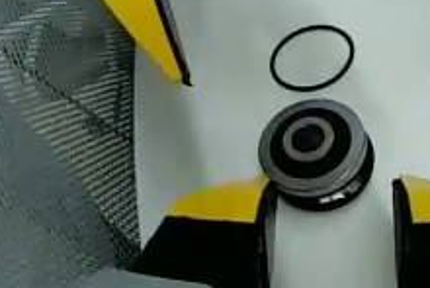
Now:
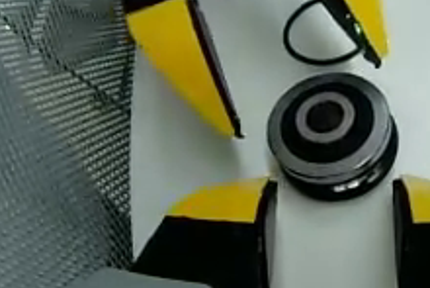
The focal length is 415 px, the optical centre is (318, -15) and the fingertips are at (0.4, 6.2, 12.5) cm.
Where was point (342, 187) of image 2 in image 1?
[327, 199]
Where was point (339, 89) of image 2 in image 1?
[319, 113]
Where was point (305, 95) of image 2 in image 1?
[291, 119]
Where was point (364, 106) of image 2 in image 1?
[342, 128]
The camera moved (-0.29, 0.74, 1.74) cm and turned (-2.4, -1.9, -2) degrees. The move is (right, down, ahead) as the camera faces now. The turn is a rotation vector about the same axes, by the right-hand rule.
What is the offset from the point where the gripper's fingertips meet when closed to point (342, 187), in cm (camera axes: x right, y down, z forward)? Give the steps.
In image 1: (327, 199)
Lens distortion: too large to triangulate
Depth by eye ≈ 11.8 cm
Right of the camera ≈ 0.7 cm
Down from the camera ≈ 6.3 cm
Offset = (right, down, depth) - fingertips = (0.7, 6.3, 11.8) - (0.4, 6.2, 12.5) = (0.3, 0.1, -0.7) cm
Between the fingers? yes
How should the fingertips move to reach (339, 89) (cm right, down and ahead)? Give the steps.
In image 1: (319, 113)
Lens distortion: small
Corrected for the turn = (319, 113) rotated by (2.4, 1.9, 2) degrees = (329, 94)
Parallax in x = 329 - 339 = -10 px
Pixels from centre = 329 - 318 = 11 px
Depth = (focal length * move right - pixels from centre * move ahead) / parallax = (415 * (-0.29) - 11 * 1.74) / (-10) = (-120.35 - 19.14) / (-10) = -139.49 / (-10) = 13.9 cm
Right of the camera = (x - centre x) * depth / focal length = (339 - 318) * 13.9 / 415 = 0.7 cm
Down from the camera = (y - centre y) * depth / focal length = (89 - (-15)) * 13.9 / 415 = 3.5 cm
Offset = (right, down, depth) - fingertips = (0.7, 3.5, 13.9) - (0.4, 6.2, 12.5) = (0.3, -2.7, 1.4) cm
Between the fingers? no
